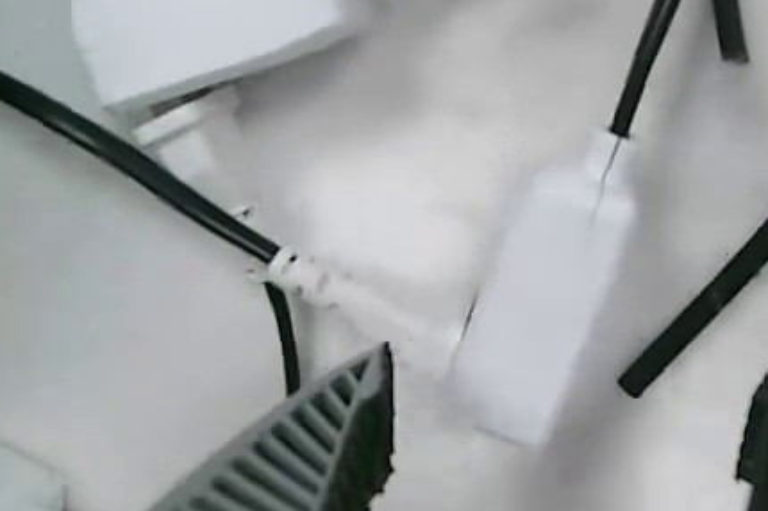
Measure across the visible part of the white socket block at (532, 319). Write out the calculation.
Real size ≈ 5.7 cm
Edge pixels: (486, 431), (610, 135)
Size in pixels = √((610 − 486)² + (431 − 135)²) = 321 px
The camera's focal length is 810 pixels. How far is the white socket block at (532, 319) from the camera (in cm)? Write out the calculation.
Depth = focal length × real size ÷ size in pixels = 810 × 5.7 ÷ 321 = 14.4 cm
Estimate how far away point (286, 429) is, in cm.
10.8
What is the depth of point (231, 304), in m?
0.163
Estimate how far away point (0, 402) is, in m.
0.181
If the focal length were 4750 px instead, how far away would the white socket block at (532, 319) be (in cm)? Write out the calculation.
Depth = focal length × real size ÷ size in pixels = 4750 × 5.7 ÷ 321 = 84.3 cm
